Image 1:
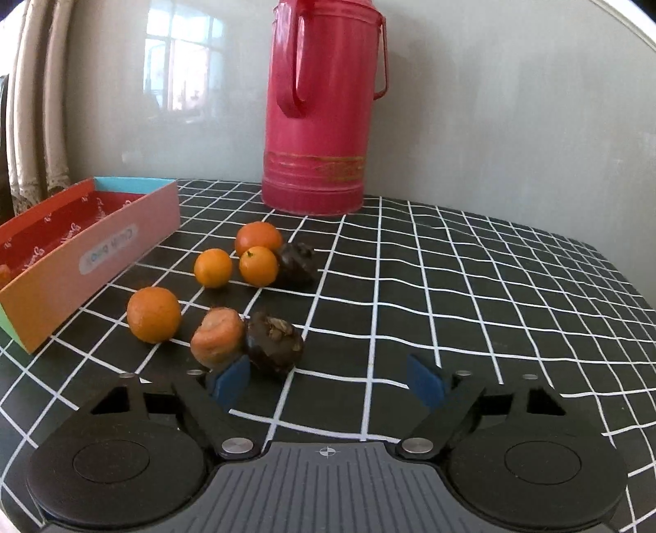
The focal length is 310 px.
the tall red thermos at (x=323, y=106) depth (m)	0.318
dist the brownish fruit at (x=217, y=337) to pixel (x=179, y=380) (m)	0.079
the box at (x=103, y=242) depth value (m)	0.210
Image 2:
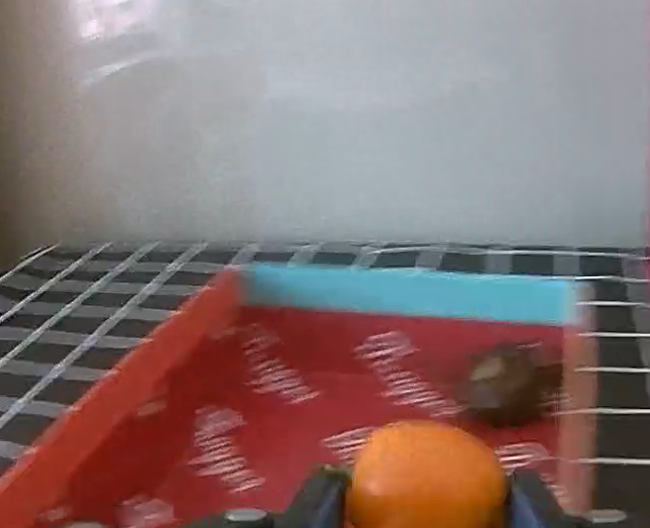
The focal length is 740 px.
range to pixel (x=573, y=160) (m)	0.517
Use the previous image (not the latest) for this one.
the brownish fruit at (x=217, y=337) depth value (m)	0.161
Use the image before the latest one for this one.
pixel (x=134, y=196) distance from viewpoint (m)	0.322
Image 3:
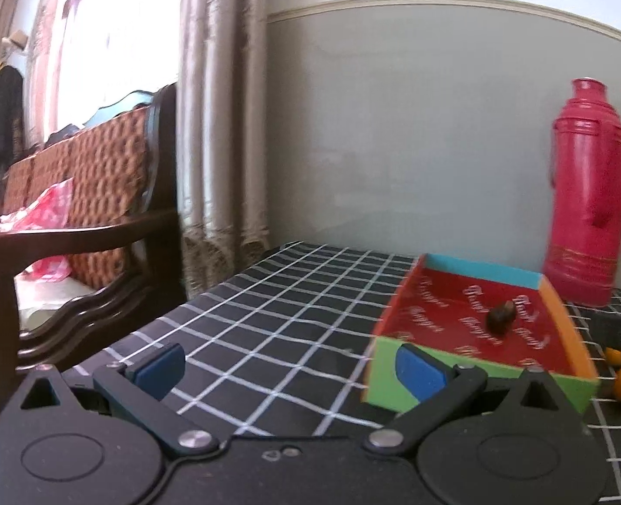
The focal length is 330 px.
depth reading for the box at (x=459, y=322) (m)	0.337
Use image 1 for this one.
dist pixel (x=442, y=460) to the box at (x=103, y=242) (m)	0.279
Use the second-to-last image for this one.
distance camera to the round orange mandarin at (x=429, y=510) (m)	0.137
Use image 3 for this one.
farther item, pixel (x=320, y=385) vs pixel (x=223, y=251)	pixel (x=223, y=251)
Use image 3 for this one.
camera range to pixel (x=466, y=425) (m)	0.059
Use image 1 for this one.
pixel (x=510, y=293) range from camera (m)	0.276
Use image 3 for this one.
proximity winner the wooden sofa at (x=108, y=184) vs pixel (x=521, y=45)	pixel (x=521, y=45)
